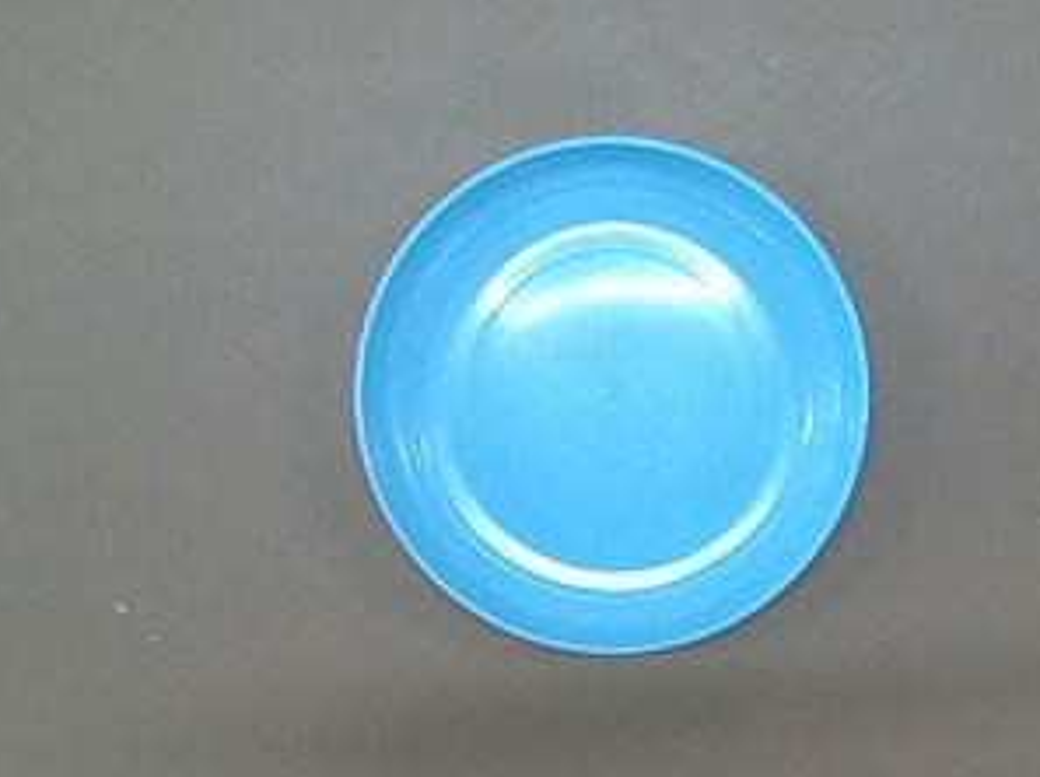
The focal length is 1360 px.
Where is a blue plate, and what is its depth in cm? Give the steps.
Location: (611, 348)
Opposite edges: (430, 213), (794, 577)
Size in the image = √((794 − 430)² + (577 − 213)²) = 515 px
True size ≈ 19.8 cm
Distance from the camera = focal length × true size / size in the image = 1360 × 19.8 / 515 = 52.3 cm
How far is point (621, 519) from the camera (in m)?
0.54
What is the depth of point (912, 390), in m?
0.54
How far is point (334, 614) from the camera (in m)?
0.56
